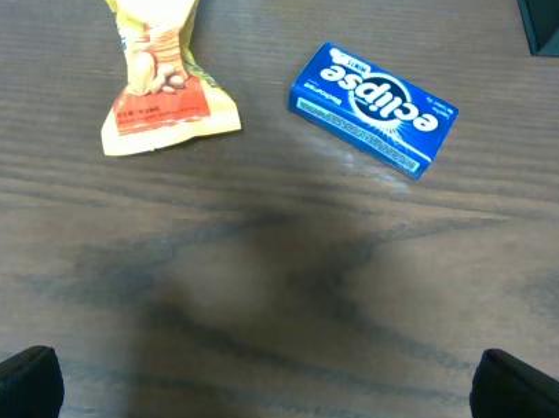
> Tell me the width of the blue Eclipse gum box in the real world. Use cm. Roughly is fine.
Maybe 4 centimetres.
